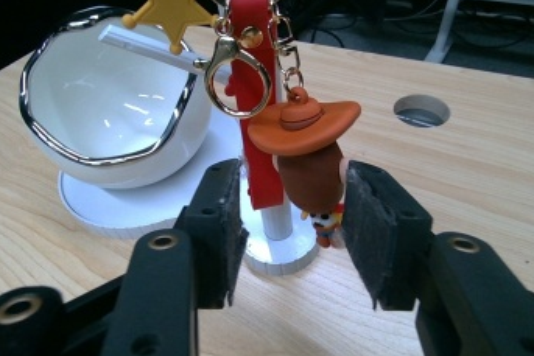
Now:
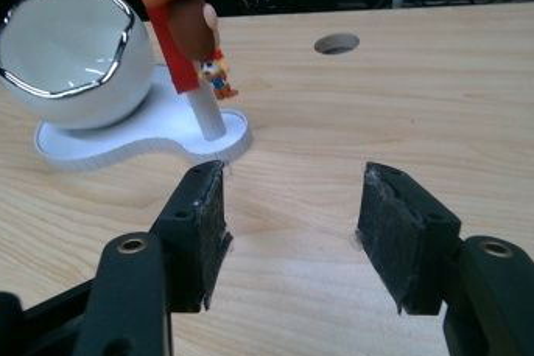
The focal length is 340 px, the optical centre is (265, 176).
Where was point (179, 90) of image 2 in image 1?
[255, 204]
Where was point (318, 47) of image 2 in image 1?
[399, 111]
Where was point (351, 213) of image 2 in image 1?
out of view
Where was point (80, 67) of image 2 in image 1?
[119, 102]
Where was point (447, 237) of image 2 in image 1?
on the gripper
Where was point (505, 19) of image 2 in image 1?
out of view
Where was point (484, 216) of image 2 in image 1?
out of view
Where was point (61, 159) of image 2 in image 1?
[88, 222]
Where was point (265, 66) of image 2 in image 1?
hidden
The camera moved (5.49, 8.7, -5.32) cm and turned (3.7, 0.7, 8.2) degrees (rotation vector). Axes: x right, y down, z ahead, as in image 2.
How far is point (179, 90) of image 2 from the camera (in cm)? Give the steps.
Same point in image 1: (255, 204)
Lens distortion: small
With the camera's turn undone = (255, 204) rotated by (-3.7, -0.7, -8.2) degrees = (256, 228)
Shift in y = 228 - 90 = 138 px
Pixels from centre = 228 - 176 = 52 px
Depth = (focal length · move down - pixels from centre · move ahead) / shift = (340 · 8.7 - 52 · (-5.32)) / 138 = (2958 - (-276.64)) / 138 = 3234.64 / 138 = 23.4 cm
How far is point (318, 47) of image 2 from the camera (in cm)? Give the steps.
Same point in image 1: (399, 111)
Lens distortion: small
With the camera's turn undone = (399, 111) rotated by (-3.7, -0.7, -8.2) degrees = (384, 116)
Shift in y = 116 - 47 = 69 px
Pixels from centre = 116 - 176 = -60 px
Depth = (focal length · move down - pixels from centre · move ahead) / shift = (340 · 8.7 - (-60) · (-5.32)) / 69 = (2958 - 319.2) / 69 = 2638.8 / 69 = 38.2 cm
